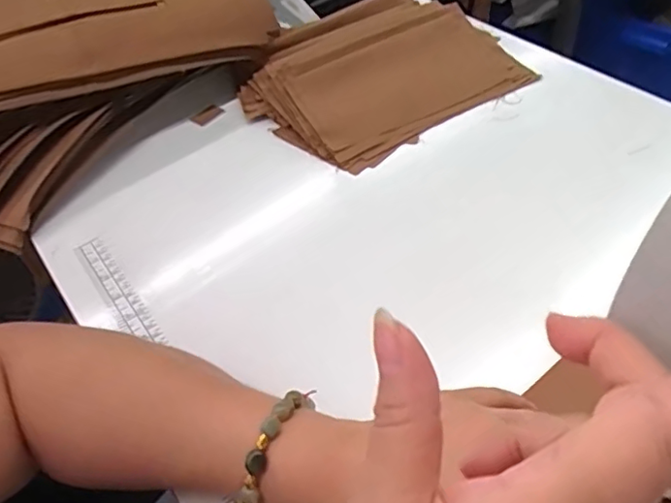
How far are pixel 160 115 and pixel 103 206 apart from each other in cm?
11.7

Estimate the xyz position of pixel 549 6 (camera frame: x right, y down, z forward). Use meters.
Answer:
(0.488, -0.559, 1.274)

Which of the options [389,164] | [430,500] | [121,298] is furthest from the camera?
[389,164]

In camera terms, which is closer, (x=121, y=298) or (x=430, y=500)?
(x=430, y=500)

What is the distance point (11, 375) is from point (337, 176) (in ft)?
0.998

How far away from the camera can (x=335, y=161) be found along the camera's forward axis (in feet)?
1.704

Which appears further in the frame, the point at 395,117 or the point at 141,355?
the point at 395,117

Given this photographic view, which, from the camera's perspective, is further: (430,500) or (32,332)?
(32,332)

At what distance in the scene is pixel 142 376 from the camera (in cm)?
31.7

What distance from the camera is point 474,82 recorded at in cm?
55.9

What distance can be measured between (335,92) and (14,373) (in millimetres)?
369

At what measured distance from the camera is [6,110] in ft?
1.652

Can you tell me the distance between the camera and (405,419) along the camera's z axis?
0.162 m

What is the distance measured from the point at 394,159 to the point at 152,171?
9.03 inches

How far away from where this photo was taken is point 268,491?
0.288 metres

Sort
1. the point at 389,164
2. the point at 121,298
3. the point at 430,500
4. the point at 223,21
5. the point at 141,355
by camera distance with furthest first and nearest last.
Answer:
the point at 223,21, the point at 389,164, the point at 121,298, the point at 141,355, the point at 430,500

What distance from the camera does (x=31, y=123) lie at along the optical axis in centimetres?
51.3

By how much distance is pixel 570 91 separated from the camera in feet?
1.798

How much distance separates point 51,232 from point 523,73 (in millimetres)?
474

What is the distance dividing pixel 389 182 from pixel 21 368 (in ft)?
1.108

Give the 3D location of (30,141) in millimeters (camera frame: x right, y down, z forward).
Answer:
(-269, -98, 516)

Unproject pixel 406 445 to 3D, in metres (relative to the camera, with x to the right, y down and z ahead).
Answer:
(0.020, 0.055, 0.160)

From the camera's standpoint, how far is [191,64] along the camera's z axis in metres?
0.568
